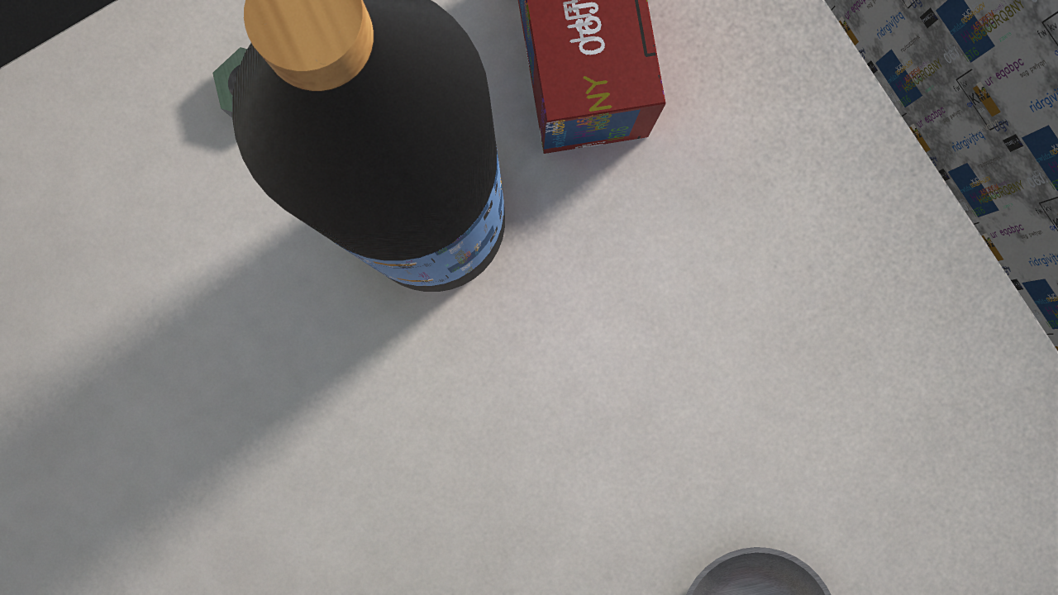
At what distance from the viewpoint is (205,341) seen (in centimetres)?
52.6

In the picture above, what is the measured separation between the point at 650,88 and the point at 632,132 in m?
0.05

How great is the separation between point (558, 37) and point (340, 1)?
0.863ft

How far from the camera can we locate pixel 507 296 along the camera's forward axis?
0.53 m

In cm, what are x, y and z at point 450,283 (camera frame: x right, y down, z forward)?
(-4.4, -0.8, 49.7)

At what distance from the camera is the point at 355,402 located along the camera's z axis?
52.3cm

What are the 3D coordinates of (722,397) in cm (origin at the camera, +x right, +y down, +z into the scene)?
(11.5, 5.9, 52.4)

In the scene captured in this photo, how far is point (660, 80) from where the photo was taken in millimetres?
468

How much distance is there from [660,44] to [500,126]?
0.11 m

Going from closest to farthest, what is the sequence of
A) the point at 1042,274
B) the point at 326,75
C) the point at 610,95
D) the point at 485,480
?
1. the point at 326,75
2. the point at 610,95
3. the point at 485,480
4. the point at 1042,274

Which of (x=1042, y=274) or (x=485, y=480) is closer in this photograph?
(x=485, y=480)

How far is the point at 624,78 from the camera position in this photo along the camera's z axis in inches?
18.42

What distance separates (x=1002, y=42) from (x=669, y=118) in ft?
1.91

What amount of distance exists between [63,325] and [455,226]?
31.0cm

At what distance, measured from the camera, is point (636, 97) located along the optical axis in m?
0.47

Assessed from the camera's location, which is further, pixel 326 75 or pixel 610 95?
pixel 610 95

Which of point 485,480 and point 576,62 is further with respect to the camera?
point 485,480

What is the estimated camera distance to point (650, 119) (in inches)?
19.47

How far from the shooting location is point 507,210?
20.97 inches

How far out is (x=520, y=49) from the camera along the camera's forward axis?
1.774 ft

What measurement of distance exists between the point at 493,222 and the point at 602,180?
124 millimetres

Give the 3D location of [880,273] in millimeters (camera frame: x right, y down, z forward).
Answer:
(212, -14, 531)

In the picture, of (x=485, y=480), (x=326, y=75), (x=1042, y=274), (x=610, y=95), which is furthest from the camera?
(x=1042, y=274)
